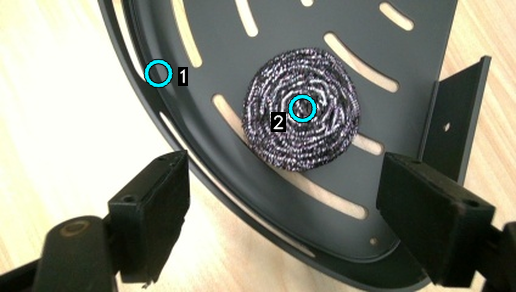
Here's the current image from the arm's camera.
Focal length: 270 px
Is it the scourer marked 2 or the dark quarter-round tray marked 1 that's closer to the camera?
The scourer

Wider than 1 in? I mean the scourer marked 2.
Yes

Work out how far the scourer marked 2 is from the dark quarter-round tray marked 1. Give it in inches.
3.8 in

